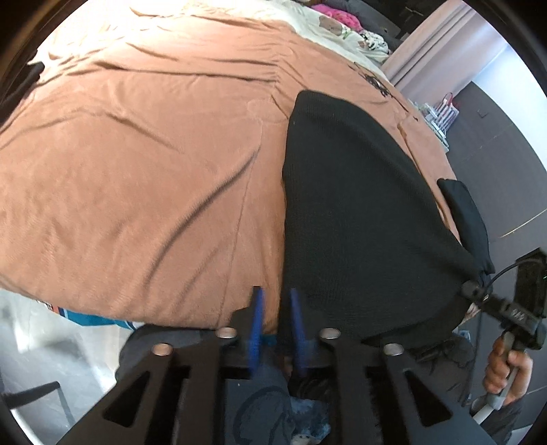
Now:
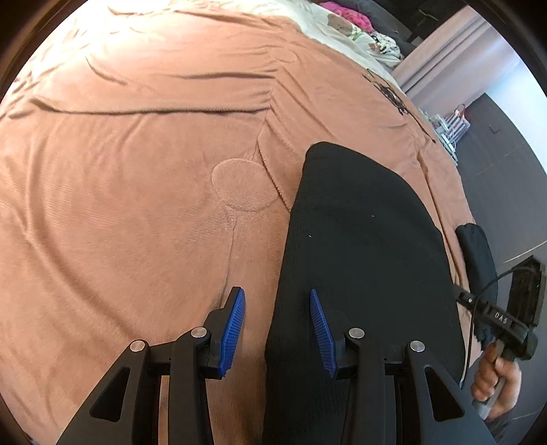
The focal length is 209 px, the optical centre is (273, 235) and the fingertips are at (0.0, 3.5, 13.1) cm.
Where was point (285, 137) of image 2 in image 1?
[289, 94]
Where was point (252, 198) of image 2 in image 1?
[272, 116]
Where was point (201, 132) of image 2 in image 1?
[237, 87]
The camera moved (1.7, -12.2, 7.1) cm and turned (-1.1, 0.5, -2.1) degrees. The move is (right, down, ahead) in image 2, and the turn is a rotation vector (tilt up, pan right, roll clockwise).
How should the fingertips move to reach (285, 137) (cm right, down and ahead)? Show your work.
In image 1: (289, 94)
Lens distortion: too large to triangulate
Estimated depth ~ 19.3 cm
Right of the camera ~ 1.2 cm
Down from the camera ~ -9.7 cm
Offset = (right, down, depth) - fingertips = (1.2, -9.7, 19.3) - (0.0, 3.5, 13.1) = (1.2, -13.2, 6.2) cm
Between the fingers? no
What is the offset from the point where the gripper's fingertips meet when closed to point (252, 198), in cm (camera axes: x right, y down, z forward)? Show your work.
In image 1: (272, 116)
Lens distortion: too large to triangulate
Estimated depth ~ 15.2 cm
Right of the camera = (x - centre x) * depth / focal length = (252 - 273) * 15.2 / 209 = -1.5 cm
Down from the camera = (y - centre y) * depth / focal length = (198 - 235) * 15.2 / 209 = -2.7 cm
Offset = (right, down, depth) - fingertips = (-1.5, -2.7, 15.2) - (0.0, 3.5, 13.1) = (-1.5, -6.2, 2.1) cm
Between the fingers? no
